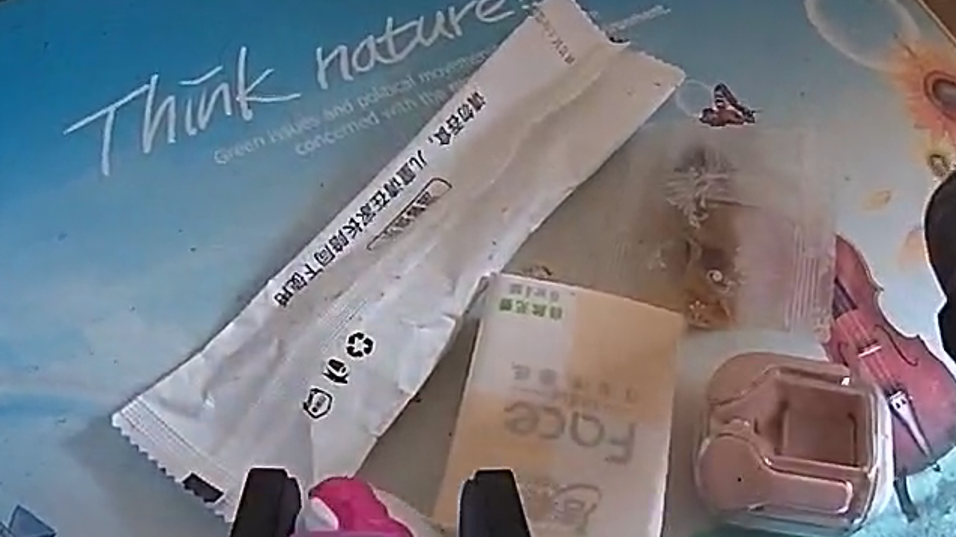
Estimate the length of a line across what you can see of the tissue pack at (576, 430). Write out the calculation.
Real size ≈ 4.6 cm
Edges: (458, 403), (668, 452)
Size in pixels = √((668 - 458)² + (452 - 403)²) = 216 px
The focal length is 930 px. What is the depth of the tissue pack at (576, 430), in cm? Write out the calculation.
Distance = focal length · real size / size in pixels = 930 · 4.6 / 216 = 19.8 cm
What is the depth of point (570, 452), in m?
0.187
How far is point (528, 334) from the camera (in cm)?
20.1
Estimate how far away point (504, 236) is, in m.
0.221
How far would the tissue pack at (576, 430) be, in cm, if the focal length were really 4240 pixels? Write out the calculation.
Distance = focal length · real size / size in pixels = 4240 · 4.6 / 216 = 90.3 cm
